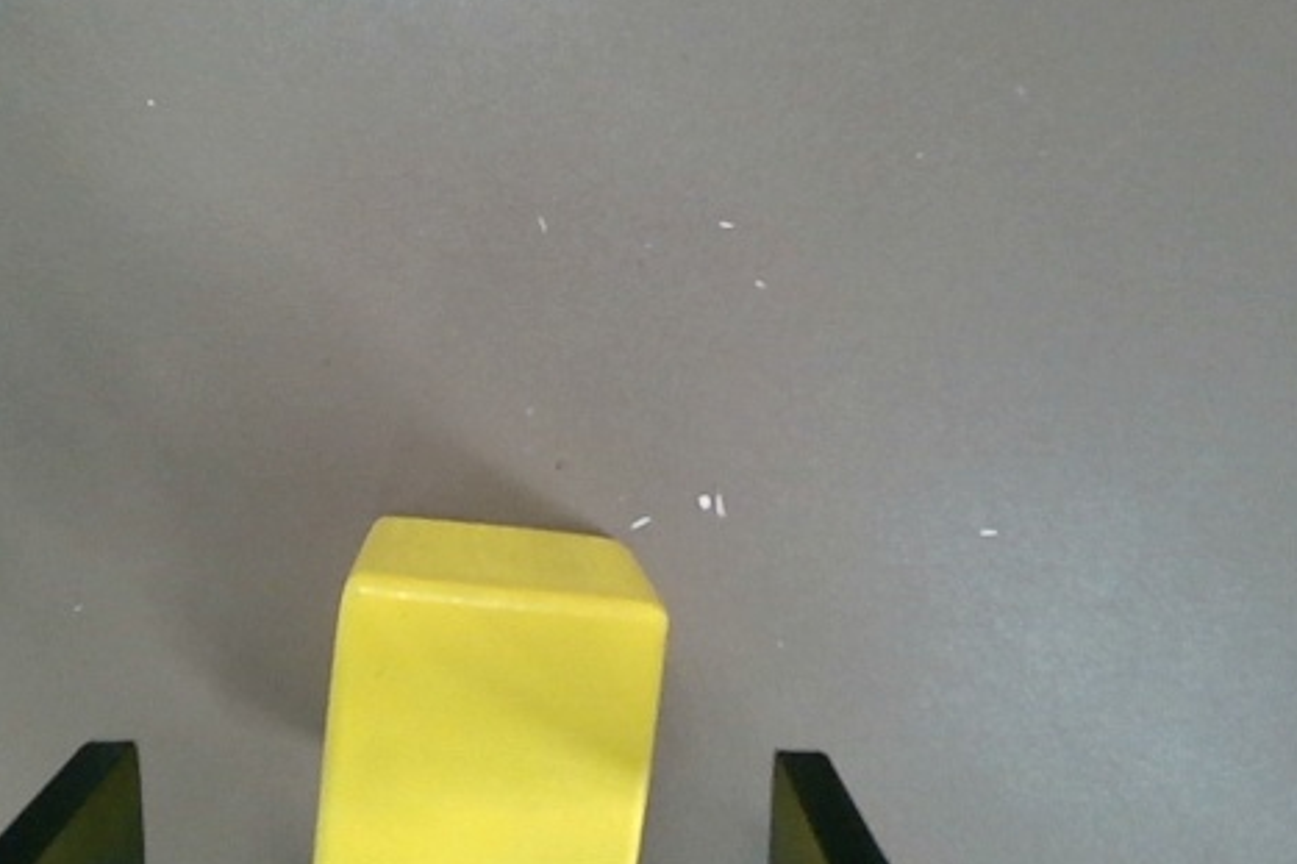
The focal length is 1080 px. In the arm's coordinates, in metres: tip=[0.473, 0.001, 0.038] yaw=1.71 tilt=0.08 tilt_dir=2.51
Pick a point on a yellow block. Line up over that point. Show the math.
Yellow block: pixel (504, 651)
Going straight down, the gripper lands at: (466, 776)
Error right in the image ≈ 0.006 m
Error up in the image ≈ 0.021 m
Image right, in the arm's axes = (cos(yaw), sin(yaw)) = (cos(1.71), sin(1.71)) = (-0.139, 0.990)
Image up, in the arm's axes = (-sin(yaw), cos(yaw)) = (-0.990, -0.139)
Move = error right * image right + error up * image up = 0.006 * (-0.139, 0.990) + 0.021 * (-0.990, -0.139) = (-0.022, 0.003) m
New position = tip + move = (0.473, 0.001) + (-0.022, 0.003) = (0.451, 0.004) m
Length of the move = sqrt((-0.022)^2 + 0.003^2) = 0.022 m
Lined up before moving (within 0.02 m)? 0.022 >= 0.02, so no
